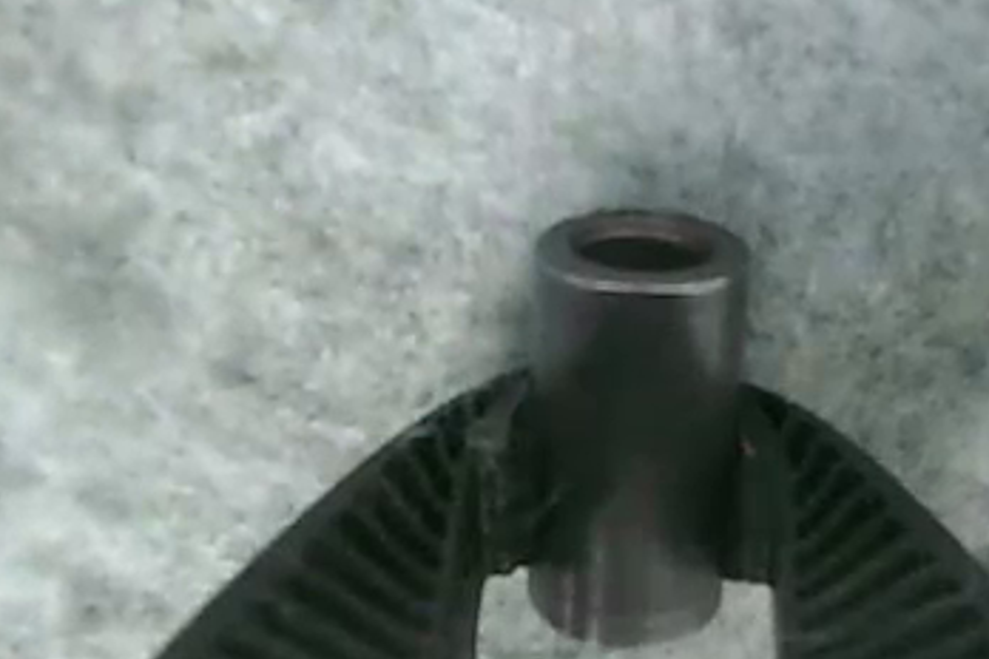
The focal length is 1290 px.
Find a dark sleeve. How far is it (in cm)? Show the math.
Position in the image: (638, 353)
Endpoints: (631, 643), (640, 212)
Size in the image = sqrt((640 - 631)**2 + (643 - 212)**2) = 431 px
Real size ~ 3.7 cm
Depth = focal length * real size / size in the image = 1290 * 3.7 / 431 = 11.1 cm
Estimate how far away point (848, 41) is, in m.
0.111
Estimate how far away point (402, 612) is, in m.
0.091
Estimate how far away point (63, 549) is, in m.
0.124
